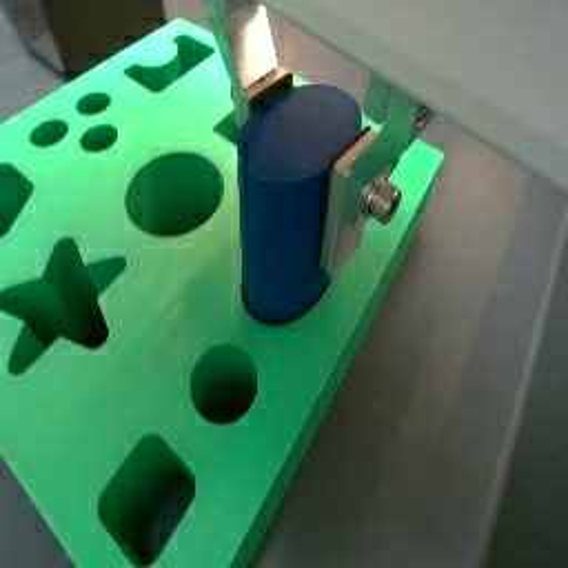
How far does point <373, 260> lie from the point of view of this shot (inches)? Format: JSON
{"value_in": 6.7}
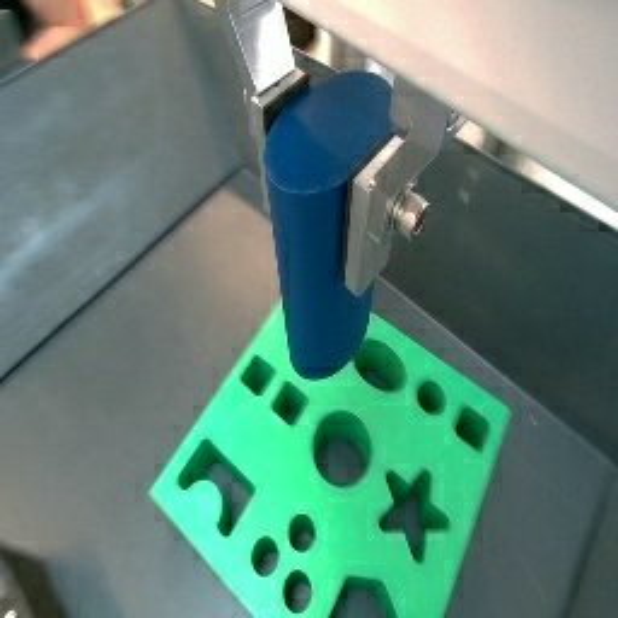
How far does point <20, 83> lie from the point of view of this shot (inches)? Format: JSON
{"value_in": 15.5}
